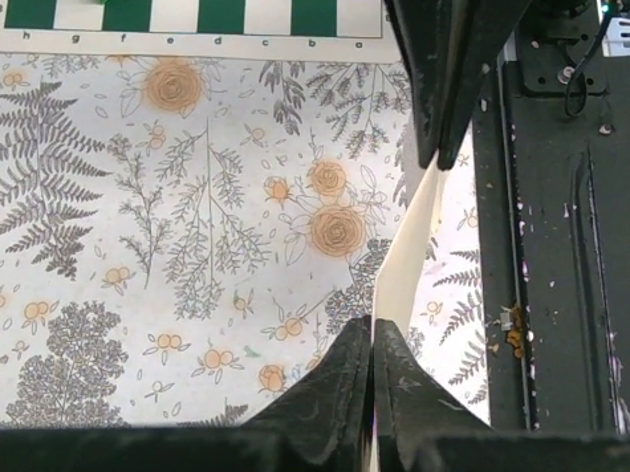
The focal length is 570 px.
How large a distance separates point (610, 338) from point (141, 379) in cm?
34.0

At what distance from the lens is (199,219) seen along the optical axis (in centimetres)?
43.7

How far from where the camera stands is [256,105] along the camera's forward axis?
458 mm

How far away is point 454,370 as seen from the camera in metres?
0.401

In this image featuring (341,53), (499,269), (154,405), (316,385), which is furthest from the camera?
(341,53)

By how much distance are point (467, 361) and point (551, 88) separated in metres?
0.228

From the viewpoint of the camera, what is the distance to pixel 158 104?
1.513 ft

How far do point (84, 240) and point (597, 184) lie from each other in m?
0.391

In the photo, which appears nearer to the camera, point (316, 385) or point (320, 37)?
point (316, 385)

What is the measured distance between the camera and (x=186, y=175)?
17.53 inches

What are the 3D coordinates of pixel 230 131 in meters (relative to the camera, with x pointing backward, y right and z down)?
(-0.453, -0.064, -0.079)

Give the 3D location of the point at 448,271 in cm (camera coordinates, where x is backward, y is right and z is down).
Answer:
(-41.8, 10.1, 2.7)

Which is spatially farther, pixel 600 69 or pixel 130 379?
pixel 600 69

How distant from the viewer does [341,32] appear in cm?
47.0

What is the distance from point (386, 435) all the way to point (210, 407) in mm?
350

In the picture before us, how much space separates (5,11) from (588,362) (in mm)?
525

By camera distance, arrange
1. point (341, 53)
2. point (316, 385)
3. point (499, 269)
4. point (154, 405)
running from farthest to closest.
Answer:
1. point (341, 53)
2. point (499, 269)
3. point (154, 405)
4. point (316, 385)

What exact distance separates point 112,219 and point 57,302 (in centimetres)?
7.0

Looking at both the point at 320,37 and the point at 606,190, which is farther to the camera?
the point at 320,37

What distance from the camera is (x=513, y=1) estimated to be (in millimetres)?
140

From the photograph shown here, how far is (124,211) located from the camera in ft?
1.445

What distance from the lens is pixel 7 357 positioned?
41.7cm

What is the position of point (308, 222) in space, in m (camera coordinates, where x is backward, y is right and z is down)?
(-0.432, -0.004, -0.010)
